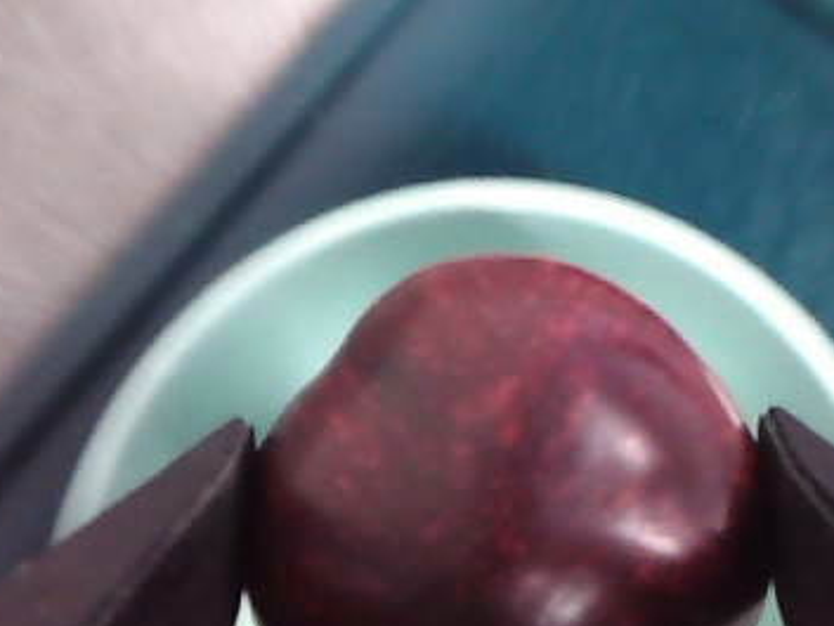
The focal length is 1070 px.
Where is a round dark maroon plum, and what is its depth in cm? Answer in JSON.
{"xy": [511, 553], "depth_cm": 10.3}
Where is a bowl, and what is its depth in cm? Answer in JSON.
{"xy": [265, 327], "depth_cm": 16.6}
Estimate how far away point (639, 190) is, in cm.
22.4
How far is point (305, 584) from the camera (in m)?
0.108
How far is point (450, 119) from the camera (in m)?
0.225
